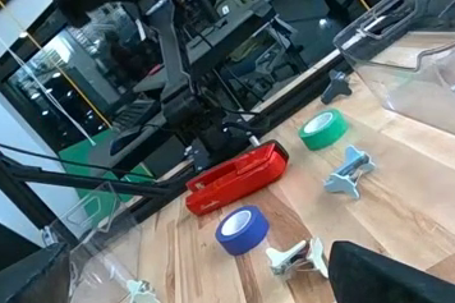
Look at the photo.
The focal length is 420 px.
From the image, estimate how long the red stapler really is. Give it in centimeters. No need to be exact. Number only. -> 17
